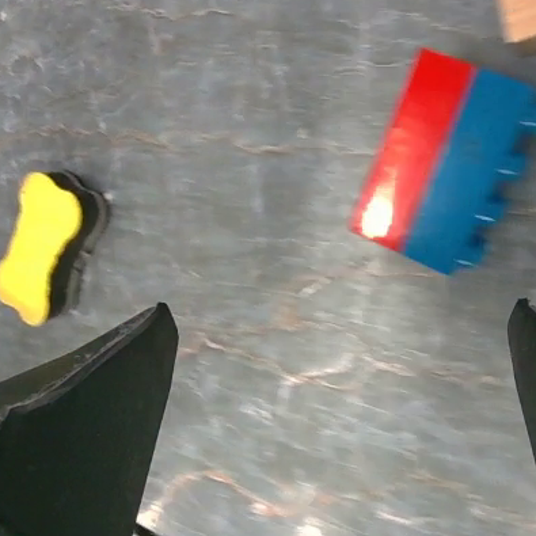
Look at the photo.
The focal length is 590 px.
> Could you tell me the width of the yellow eraser?
[A] 1.4 in [B] 0.9 in [C] 0.6 in [D] 2.1 in
A
> What's the biggest dimension of the yellow eraser?
[A] 2.0 in [B] 3.0 in
B
> depth of the yellow eraser
[A] 6.4 in [B] 10.7 in
B
